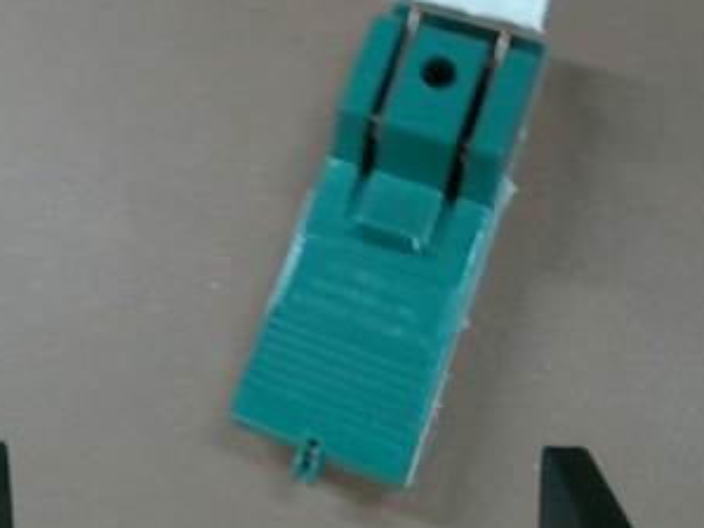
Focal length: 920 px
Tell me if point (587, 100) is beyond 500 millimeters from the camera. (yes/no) no
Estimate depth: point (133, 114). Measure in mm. 270 millimeters
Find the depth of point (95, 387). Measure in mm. 249 millimeters
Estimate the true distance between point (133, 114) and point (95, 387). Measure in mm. 81 millimeters
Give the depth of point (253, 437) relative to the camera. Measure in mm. 243 millimeters
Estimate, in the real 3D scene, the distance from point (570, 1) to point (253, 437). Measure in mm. 157 millimeters
